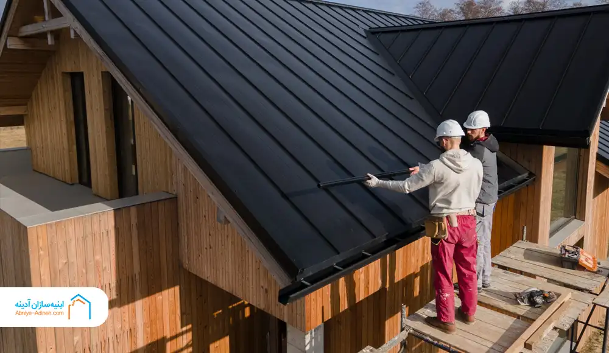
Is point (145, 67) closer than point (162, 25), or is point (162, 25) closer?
point (145, 67)

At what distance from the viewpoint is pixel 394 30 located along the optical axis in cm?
988

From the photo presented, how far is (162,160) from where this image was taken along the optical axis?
6395 millimetres

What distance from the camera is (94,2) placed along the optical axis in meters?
6.05

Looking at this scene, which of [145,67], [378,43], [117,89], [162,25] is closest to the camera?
[145,67]

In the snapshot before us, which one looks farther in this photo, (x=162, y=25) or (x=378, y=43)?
(x=378, y=43)

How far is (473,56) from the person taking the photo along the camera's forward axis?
8.40 m

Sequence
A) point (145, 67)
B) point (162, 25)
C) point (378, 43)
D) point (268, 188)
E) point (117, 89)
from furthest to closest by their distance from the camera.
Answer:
point (378, 43) > point (117, 89) > point (162, 25) > point (145, 67) > point (268, 188)

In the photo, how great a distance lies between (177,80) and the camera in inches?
208

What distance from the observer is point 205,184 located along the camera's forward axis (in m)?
4.44

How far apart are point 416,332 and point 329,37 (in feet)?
19.7

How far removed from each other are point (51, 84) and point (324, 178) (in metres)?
7.26

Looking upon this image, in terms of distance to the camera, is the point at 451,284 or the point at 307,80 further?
the point at 307,80

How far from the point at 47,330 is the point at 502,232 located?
6.79 m

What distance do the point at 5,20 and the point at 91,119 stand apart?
211 centimetres

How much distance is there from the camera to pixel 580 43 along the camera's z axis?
291 inches

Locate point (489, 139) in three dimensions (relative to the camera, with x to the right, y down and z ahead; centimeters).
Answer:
(212, -43, 540)

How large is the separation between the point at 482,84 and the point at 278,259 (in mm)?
5565

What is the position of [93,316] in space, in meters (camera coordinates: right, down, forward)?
(-2.48, 1.65, 5.54)

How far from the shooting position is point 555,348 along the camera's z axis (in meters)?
9.51

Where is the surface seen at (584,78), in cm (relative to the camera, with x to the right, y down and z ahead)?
(405, -141, 680)

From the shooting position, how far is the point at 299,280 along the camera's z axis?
149 inches

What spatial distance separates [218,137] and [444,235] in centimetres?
239
